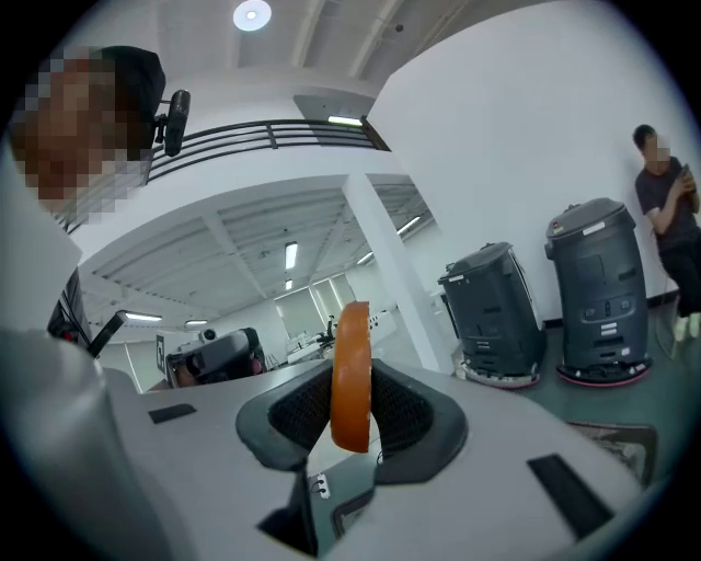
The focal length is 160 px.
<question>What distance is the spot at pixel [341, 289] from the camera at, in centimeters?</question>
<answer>642.9 cm</answer>
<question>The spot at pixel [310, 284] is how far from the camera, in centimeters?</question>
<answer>615.1 cm</answer>
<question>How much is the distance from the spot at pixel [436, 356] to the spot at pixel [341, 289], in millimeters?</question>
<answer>5165 mm</answer>
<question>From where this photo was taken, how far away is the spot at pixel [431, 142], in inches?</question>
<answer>59.2 in</answer>
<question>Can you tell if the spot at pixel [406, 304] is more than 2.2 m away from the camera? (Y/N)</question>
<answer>N</answer>
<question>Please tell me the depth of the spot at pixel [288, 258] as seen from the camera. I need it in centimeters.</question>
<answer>289.0 cm</answer>
